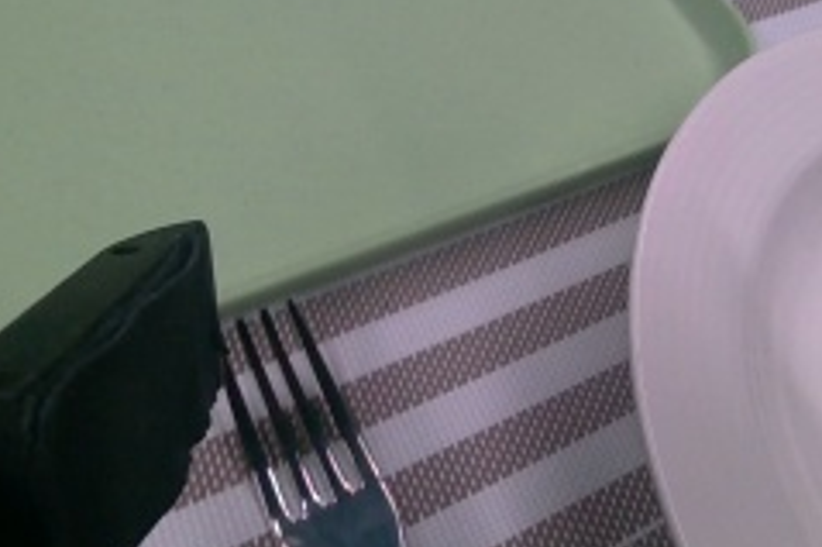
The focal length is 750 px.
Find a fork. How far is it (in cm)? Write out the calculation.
Pixel: (338, 528)
Edge pixels: (263, 493), (364, 448)
Span in the image = sqrt((364 - 263)^2 + (493 - 448)^2) = 111 px
Physical span: about 2.2 cm
Depth = focal length * physical span / span in the image = 750 * 2.2 / 111 = 14.9 cm
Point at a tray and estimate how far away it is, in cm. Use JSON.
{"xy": [314, 22], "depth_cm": 22.1}
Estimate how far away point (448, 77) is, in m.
0.217
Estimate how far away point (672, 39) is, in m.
0.237
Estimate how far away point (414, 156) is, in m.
0.202
